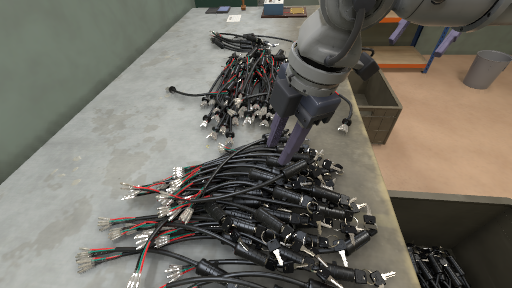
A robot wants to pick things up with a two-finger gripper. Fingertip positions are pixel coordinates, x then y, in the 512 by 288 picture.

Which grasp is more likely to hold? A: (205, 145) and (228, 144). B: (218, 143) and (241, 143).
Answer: B

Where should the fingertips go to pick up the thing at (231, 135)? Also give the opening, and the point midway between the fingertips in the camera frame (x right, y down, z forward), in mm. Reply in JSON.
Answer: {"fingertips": [[225, 150], [236, 132]], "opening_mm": 72, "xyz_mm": [-63, -8, 589]}

